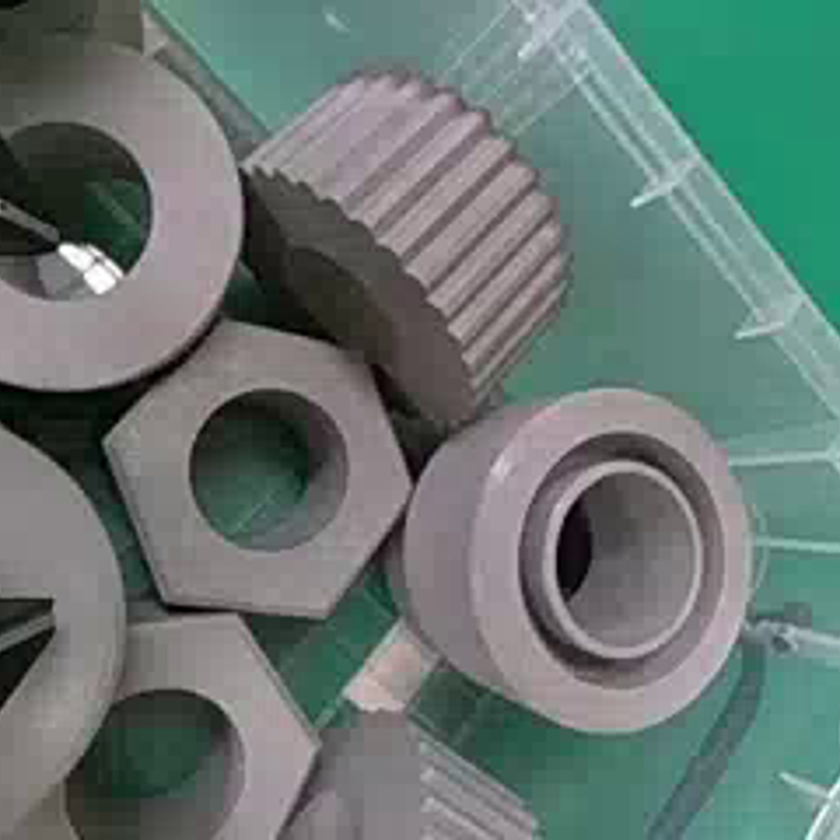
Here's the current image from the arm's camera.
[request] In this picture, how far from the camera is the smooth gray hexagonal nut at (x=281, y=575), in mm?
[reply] 229 mm
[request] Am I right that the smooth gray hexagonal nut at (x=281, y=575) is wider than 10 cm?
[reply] No
